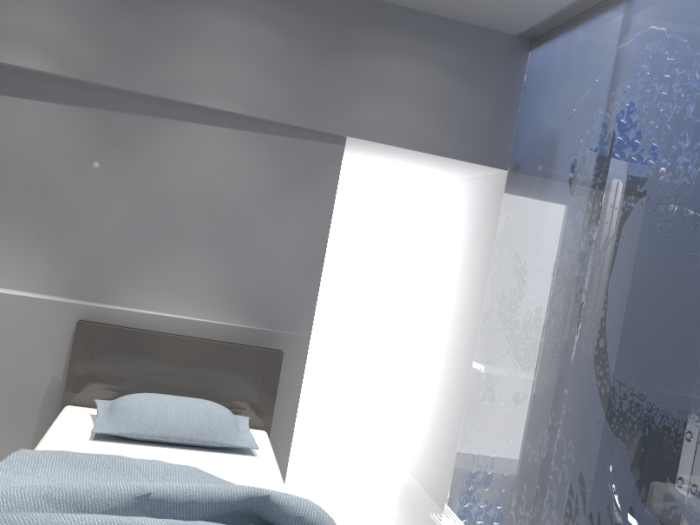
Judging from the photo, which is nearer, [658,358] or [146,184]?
[658,358]

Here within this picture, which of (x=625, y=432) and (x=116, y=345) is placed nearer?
(x=625, y=432)

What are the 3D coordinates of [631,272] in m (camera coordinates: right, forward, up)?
(1.06, 2.92, -0.04)

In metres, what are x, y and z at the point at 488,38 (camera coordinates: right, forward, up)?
(0.77, 4.30, 1.25)

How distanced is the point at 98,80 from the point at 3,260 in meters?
1.03

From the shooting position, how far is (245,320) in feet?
13.5

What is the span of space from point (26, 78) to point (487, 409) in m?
2.90

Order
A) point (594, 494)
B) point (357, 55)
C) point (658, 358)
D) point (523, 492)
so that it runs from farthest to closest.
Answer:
point (357, 55) → point (523, 492) → point (594, 494) → point (658, 358)

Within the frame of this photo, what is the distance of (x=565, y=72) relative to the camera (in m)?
3.85

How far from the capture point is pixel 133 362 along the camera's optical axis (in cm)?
379

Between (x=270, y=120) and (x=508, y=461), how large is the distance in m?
2.11

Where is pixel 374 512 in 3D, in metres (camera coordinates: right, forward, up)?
(0.13, 4.24, -1.38)

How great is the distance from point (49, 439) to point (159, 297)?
1083 millimetres

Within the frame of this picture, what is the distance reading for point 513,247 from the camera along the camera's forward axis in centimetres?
409

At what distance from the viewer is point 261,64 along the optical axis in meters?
4.02

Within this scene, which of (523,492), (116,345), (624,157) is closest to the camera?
(624,157)

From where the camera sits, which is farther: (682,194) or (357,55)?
(357,55)

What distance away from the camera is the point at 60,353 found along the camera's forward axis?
380 cm

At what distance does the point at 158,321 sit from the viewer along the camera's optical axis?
3.94m

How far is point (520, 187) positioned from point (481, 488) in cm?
159

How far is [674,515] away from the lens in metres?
2.45

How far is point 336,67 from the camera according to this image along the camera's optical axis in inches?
162

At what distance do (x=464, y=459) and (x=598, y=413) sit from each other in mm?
1401
